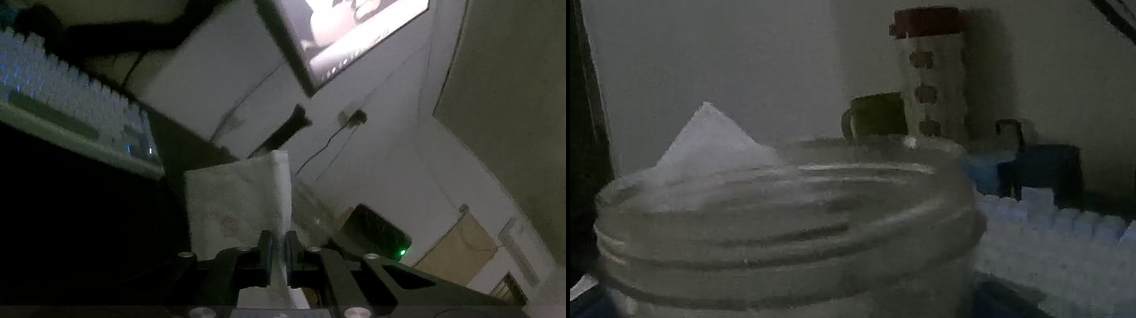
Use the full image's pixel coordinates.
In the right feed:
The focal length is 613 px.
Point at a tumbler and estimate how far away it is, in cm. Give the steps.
Location: (929, 73)
Edge pixels: (900, 78), (967, 75)
Span in the image = √((967 - 900)² + (78 - 75)²) = 67 px
Actual span ≈ 7.6 cm
Depth = focal length · actual span / span in the image = 613 · 7.6 / 67 = 69.5 cm
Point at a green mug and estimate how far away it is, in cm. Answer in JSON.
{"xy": [876, 114], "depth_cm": 75.1}
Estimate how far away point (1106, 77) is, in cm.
53.1
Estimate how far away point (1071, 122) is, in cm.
58.0
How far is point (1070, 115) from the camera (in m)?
0.580
